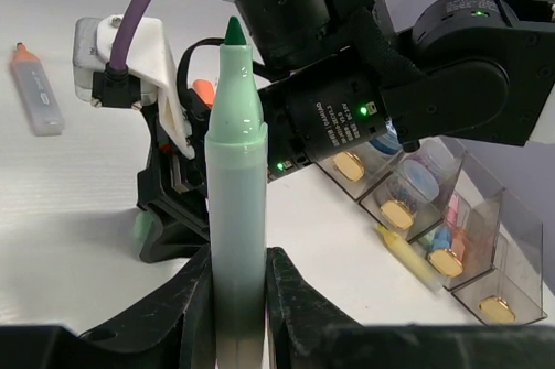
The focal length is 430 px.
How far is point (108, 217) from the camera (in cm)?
34.0
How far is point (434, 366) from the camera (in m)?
0.032
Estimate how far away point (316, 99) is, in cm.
23.2
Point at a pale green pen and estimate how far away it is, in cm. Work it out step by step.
Position in the image: (236, 139)
Endpoints: (209, 204), (265, 205)
Size in the image = sqrt((265 - 209)**2 + (205 - 204)**2) = 56 px
Physical size ~ 1.3 cm
Depth = focal length * physical size / size in the image = 430 * 1.3 / 56 = 10.0 cm
